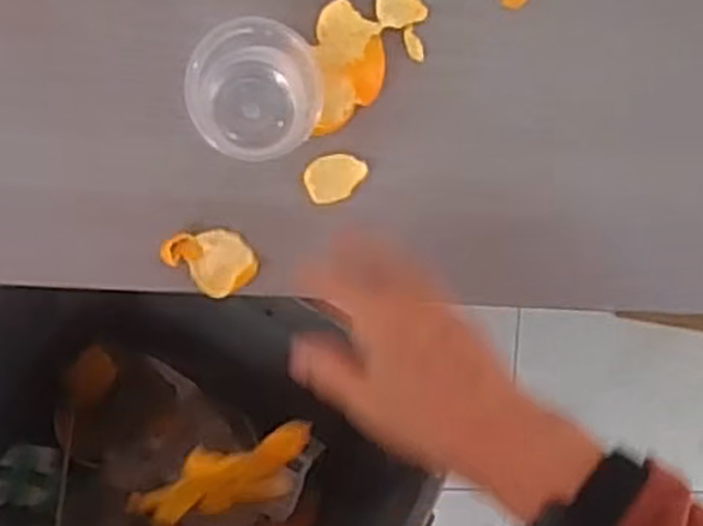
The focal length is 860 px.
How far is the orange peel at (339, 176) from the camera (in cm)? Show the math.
Edge pixels: (302, 175), (368, 175)
Actual size ≈ 4.2 cm
Apparent size = 368 - 302 = 66 px
Distance = focal length · actual size / apparent size = 860 · 4.2 / 66 = 54.7 cm
